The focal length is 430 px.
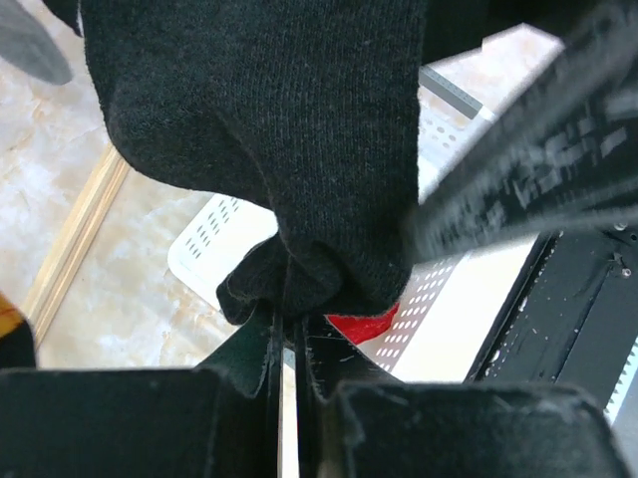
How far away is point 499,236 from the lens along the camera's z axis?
2.87 inches

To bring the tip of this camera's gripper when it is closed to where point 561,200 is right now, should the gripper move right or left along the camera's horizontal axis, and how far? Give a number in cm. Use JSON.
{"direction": "right", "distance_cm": 5.0}

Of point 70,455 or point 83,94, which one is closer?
point 70,455

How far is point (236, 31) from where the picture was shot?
89mm

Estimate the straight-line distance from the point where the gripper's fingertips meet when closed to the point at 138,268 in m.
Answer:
0.32

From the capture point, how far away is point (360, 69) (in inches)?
3.23

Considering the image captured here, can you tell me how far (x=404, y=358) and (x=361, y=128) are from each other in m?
0.29

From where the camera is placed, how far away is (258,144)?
0.296 feet

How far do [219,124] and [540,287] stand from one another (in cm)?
45.4

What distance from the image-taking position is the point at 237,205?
427 mm

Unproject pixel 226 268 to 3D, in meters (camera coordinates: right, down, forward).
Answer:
(-0.093, 0.030, 0.428)

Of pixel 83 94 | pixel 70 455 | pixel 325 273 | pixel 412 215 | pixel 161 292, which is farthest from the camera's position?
pixel 83 94

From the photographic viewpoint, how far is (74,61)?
46.8cm

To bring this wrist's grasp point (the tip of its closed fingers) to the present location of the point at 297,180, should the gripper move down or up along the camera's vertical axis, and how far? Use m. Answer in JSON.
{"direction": "up", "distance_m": 0.031}

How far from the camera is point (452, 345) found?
17.42 inches

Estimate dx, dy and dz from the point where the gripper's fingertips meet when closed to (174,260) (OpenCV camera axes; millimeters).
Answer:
(-108, -2, 195)

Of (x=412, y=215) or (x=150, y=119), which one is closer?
(x=412, y=215)

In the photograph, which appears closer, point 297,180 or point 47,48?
point 297,180

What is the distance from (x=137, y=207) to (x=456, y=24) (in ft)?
1.27

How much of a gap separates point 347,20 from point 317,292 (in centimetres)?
6.0

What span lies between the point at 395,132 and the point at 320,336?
4.6cm

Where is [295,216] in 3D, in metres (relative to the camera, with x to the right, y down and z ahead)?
(-0.005, -0.005, 0.091)

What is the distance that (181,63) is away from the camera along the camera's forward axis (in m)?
0.10

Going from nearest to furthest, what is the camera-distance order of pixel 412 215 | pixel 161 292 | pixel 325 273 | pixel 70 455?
pixel 70 455, pixel 412 215, pixel 325 273, pixel 161 292

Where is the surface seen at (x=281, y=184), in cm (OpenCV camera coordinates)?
(-0.8, -1.1, 9.0)

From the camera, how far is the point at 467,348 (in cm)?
44.4

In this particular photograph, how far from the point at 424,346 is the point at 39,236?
403 millimetres
